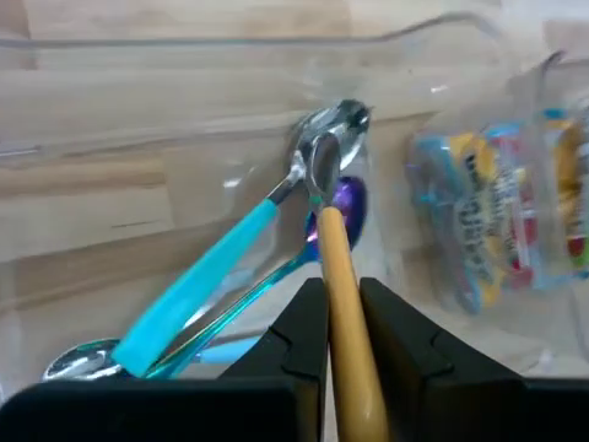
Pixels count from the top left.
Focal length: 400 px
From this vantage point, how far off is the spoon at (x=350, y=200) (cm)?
Approximately 25.7 centimeters.

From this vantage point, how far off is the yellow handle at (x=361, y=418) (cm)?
Approximately 6.9 centimeters.

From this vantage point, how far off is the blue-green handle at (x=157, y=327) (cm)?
Approximately 19.4 centimeters.

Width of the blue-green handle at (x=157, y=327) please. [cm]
About 1.8 centimeters across.

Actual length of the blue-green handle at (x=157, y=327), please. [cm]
About 10.9 centimeters.

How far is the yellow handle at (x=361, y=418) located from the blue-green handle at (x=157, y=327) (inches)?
~6.0 inches

